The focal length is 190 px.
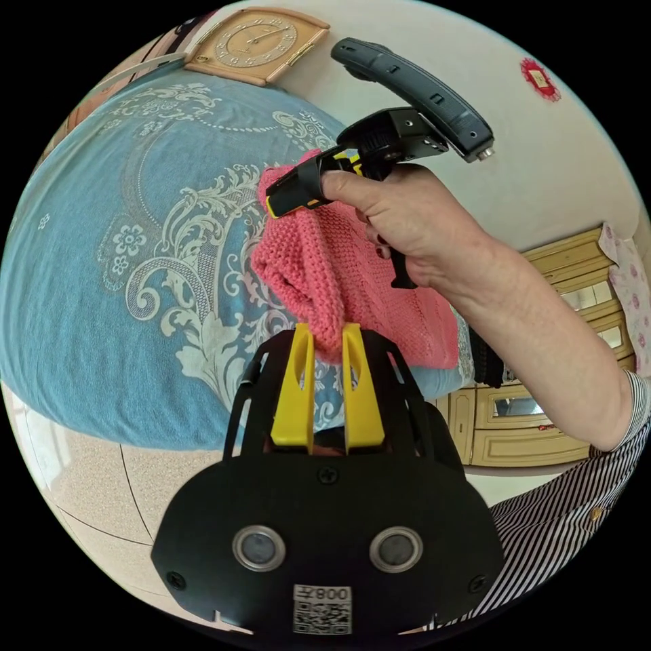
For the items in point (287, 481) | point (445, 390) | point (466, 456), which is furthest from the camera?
point (466, 456)

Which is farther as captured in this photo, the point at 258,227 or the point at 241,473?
the point at 258,227

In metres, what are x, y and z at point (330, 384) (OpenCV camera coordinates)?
(0.003, 0.068, 0.242)

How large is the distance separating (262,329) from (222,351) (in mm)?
50

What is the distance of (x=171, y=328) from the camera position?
144 millimetres

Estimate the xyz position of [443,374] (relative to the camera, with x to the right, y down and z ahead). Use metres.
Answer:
(0.336, 0.127, 0.491)

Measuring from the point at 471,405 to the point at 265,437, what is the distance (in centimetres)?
199.5

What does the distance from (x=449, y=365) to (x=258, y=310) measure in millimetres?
487

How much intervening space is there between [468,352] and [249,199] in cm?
102.0

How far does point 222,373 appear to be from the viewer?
16.6cm

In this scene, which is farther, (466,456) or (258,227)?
(466,456)

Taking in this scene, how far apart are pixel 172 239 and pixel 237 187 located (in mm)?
128

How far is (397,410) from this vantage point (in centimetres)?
7.1

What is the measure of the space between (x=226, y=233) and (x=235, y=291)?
0.252ft

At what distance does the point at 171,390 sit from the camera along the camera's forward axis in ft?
0.43

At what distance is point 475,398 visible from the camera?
1.37m

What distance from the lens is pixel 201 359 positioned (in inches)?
6.15

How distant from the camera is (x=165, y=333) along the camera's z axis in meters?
0.14

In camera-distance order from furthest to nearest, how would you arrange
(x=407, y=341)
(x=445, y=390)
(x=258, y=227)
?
(x=445, y=390) → (x=407, y=341) → (x=258, y=227)

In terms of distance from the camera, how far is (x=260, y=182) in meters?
0.23

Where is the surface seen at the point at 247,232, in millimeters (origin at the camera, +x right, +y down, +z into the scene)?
(-103, -124, 210)

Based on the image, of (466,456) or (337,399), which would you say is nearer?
(337,399)

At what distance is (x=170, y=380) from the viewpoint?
0.13 metres
